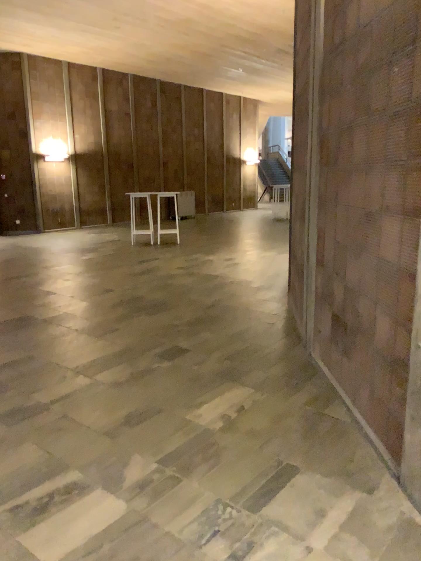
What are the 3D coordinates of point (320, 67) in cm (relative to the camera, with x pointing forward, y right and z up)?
(346, 81, 158)

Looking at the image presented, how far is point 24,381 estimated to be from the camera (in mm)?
3545

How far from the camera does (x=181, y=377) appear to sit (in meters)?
3.56

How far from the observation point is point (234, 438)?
8.97 ft

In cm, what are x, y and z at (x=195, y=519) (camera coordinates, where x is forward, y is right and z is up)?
(210, -7, -109)

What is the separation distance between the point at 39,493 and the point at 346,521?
1468 mm

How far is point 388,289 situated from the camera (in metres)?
2.37

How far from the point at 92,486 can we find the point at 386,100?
8.02ft

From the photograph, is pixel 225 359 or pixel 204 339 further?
pixel 204 339

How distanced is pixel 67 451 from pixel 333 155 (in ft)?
8.38

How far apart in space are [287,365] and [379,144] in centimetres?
194

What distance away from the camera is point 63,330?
460cm

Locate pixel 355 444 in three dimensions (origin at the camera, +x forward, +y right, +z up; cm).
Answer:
(263, 82, -94)

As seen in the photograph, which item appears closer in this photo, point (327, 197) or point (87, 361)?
point (327, 197)

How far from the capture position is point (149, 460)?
8.33 ft

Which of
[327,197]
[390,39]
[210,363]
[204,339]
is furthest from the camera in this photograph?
[204,339]

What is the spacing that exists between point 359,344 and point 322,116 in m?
1.75

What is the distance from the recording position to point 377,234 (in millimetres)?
2510

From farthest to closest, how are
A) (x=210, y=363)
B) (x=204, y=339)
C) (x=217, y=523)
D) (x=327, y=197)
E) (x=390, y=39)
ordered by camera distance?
(x=204, y=339)
(x=210, y=363)
(x=327, y=197)
(x=390, y=39)
(x=217, y=523)

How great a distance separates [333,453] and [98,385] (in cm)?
175

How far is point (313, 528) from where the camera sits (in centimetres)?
203

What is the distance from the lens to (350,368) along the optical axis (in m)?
2.95
